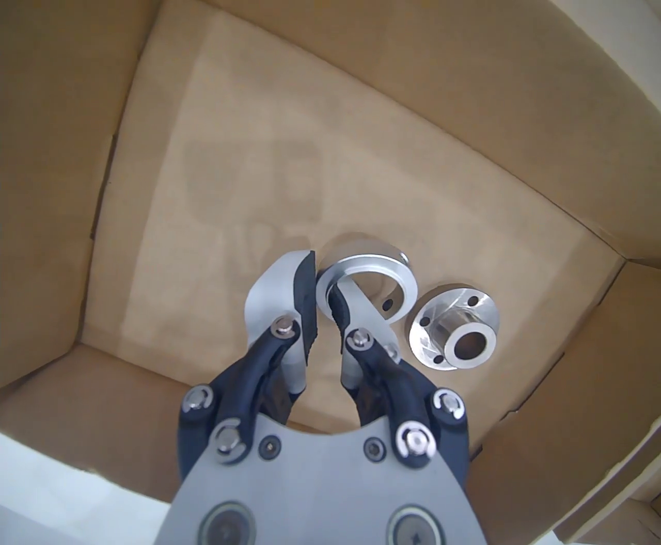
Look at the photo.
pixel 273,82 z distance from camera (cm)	11
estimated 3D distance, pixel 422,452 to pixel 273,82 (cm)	15
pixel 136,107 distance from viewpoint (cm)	11
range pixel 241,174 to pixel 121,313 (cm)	11
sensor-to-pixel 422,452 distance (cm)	6
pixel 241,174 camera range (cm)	12
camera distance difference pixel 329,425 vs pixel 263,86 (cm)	6
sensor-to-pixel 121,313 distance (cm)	14
